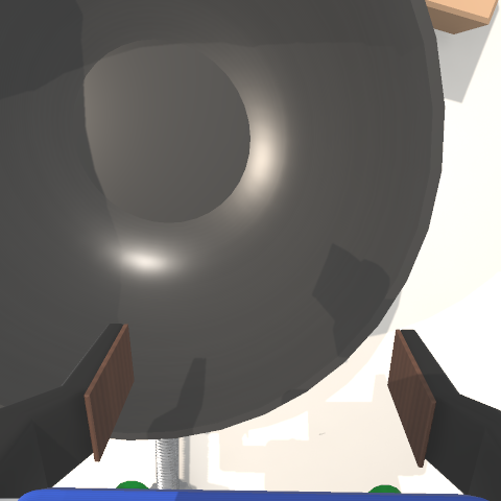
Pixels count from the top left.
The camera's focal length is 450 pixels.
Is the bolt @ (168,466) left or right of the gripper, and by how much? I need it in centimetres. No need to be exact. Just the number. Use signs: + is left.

5

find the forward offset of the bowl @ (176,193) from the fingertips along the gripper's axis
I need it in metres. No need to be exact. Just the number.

0.09

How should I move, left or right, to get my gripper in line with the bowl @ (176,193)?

left

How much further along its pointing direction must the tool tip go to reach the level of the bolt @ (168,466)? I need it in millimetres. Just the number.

76

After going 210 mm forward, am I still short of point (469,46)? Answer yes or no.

no

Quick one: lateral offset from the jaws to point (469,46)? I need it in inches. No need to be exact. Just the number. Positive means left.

-3

